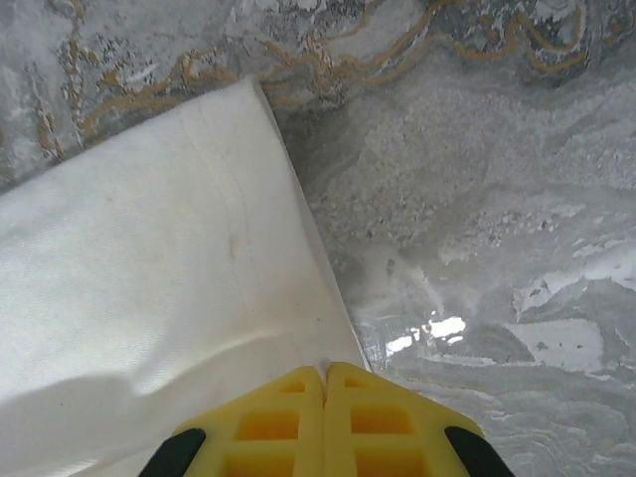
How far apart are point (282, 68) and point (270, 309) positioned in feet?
0.235

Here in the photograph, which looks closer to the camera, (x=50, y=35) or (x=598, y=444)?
(x=50, y=35)

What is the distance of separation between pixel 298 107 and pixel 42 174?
0.080 m

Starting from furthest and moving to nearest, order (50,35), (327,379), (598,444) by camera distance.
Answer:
(598,444), (50,35), (327,379)

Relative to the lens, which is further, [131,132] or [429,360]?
[429,360]

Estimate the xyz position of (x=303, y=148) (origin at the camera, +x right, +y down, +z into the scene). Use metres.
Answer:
(-0.005, -0.027, 0.117)

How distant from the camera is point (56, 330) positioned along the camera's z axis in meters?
0.119

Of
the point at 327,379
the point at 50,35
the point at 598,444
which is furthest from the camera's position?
the point at 598,444

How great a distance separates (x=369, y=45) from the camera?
11.1 cm

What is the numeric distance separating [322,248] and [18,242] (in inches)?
3.61

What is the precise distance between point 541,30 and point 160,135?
0.373 feet

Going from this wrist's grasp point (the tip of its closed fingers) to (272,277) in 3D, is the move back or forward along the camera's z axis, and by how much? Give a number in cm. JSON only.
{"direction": "forward", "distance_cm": 2.4}

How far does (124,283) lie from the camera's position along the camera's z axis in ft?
0.382

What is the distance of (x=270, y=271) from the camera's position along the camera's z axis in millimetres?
117

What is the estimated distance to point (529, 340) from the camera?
0.132m

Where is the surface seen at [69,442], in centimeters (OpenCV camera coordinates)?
(-8.2, 6.7, 12.6)

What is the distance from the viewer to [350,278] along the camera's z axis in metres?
0.126

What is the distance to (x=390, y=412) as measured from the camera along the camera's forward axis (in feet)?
0.235

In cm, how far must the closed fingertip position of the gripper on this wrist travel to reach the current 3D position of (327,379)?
1.2

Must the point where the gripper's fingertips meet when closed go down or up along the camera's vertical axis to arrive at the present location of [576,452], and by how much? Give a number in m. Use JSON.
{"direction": "down", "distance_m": 0.044}

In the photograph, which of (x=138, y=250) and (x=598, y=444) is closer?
(x=138, y=250)

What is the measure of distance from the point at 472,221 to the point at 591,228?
39 millimetres

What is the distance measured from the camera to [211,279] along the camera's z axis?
116 millimetres

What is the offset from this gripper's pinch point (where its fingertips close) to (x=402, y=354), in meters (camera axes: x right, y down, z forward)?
(0.027, 0.004, 0.039)

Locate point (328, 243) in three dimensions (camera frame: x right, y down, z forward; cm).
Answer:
(0.3, 0.2, 12.3)

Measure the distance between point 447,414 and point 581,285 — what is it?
0.090 meters

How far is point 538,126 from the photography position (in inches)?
4.59
